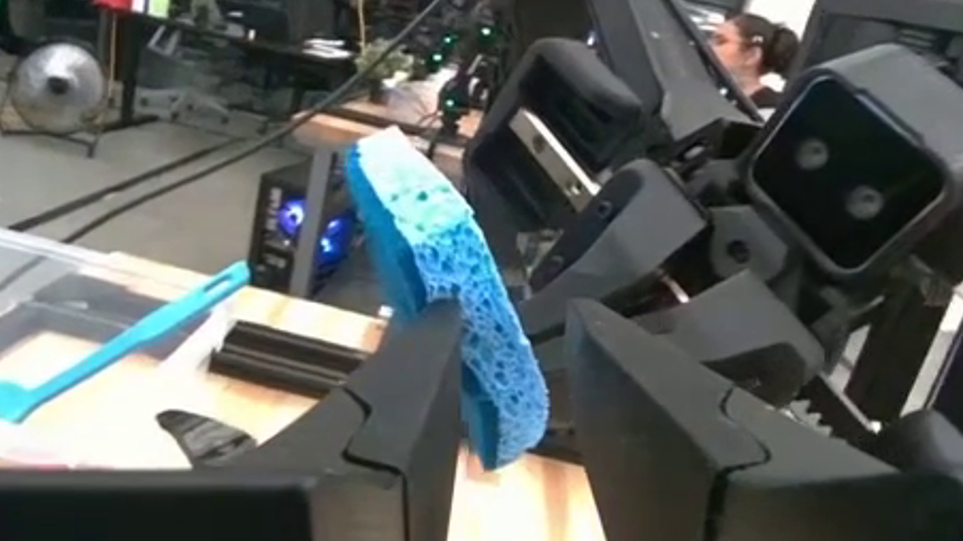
Suppose the bright-blue sponge @ <433, 258> stays put and the blue brush @ <7, 401> is blown away from it. Would the blue brush @ <7, 401> drift to the right in the photo?
no
In pixel coordinates where y counts downward from the top row, which of the blue brush @ <7, 401> or the bright-blue sponge @ <433, 258> has the smaller y value?
the bright-blue sponge
Which way would a fan aimed from the blue brush @ <7, 401> at the bright-blue sponge @ <433, 258> push the air, left or right as seen by the camera?
right
